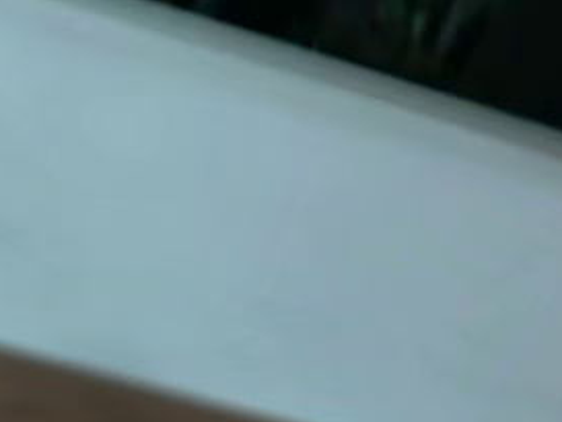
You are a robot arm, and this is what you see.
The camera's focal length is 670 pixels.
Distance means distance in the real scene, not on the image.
[request] What is the distance between pixel 482,180 and pixel 73,66, measured point to point? Use a full sentence.
[reply] Going straight from pixel 482,180 to pixel 73,66 covers 370 mm.
[request] camera distance: pixel 425,379 less than pixel 38,145?
[reply] no
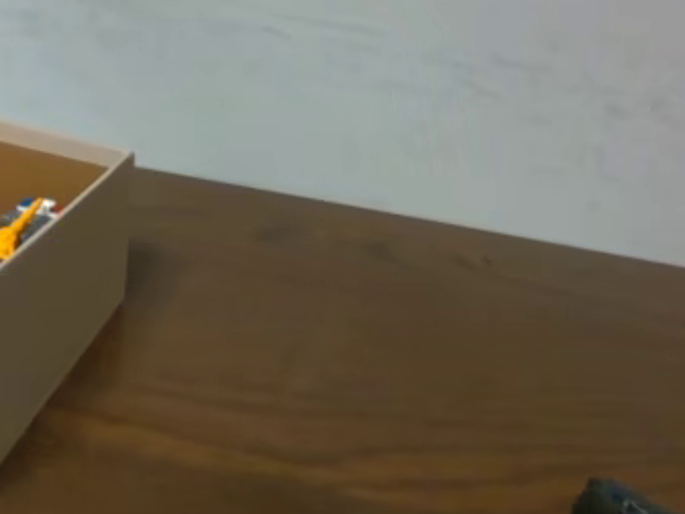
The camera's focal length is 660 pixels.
[request] What is the distance between pixel 555,325 and pixel 594,502, measured point to point? Use a full sentence.
[reply] Going straight from pixel 555,325 to pixel 594,502 covers 444 mm.
[request] camera distance: pixel 594,502 less than pixel 188,439?
[reply] yes
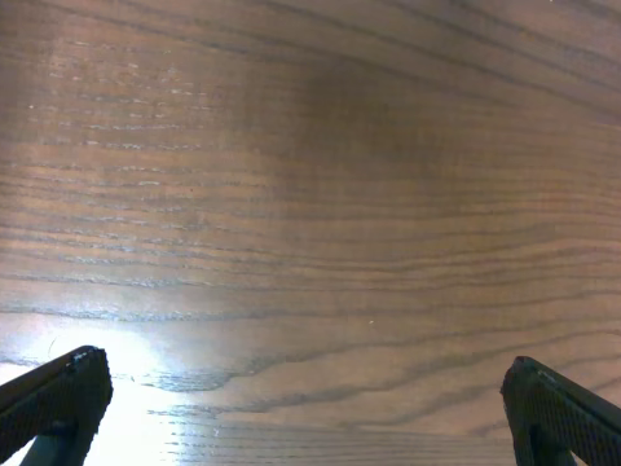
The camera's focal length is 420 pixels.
[request] What is the distance between pixel 387,171 and pixel 39,141, measured point to point? Use a full sentence.
[reply] Going straight from pixel 387,171 to pixel 39,141 covers 181 mm.
[request] camera distance: pixel 21,259 less than pixel 466,201?
[reply] yes
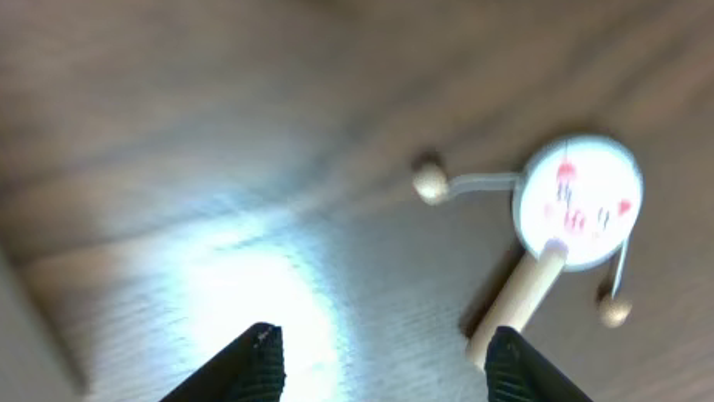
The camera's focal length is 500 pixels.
[request] What is the distance between pixel 453,245 and pixel 215,20, measured point to point? Use a full sentence.
[reply] Going straight from pixel 453,245 to pixel 215,20 covers 122 mm.
